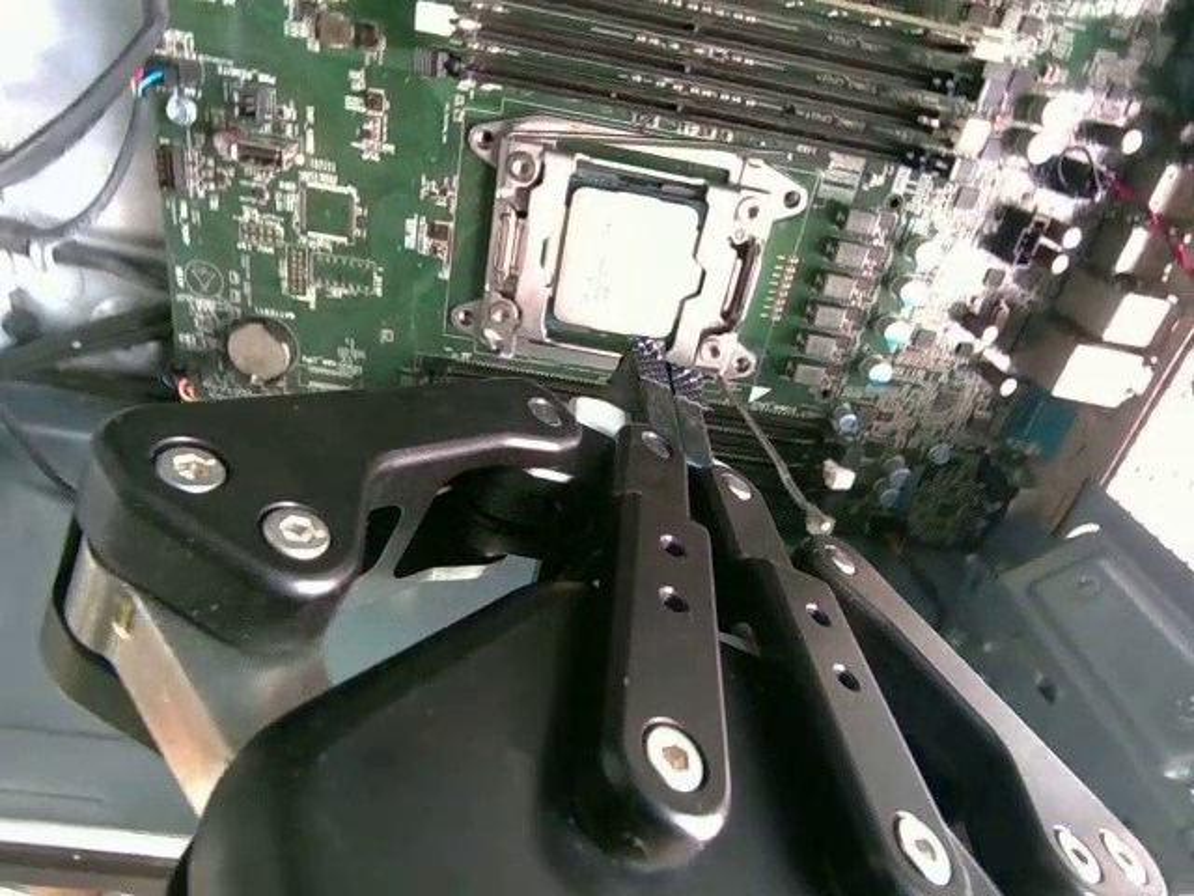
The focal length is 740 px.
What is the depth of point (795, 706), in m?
0.078
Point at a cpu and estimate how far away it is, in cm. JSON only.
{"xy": [633, 258], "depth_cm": 22.6}
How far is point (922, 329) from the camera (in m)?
0.246
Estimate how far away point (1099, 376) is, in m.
0.224
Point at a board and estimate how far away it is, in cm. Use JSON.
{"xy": [338, 224], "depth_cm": 22.9}
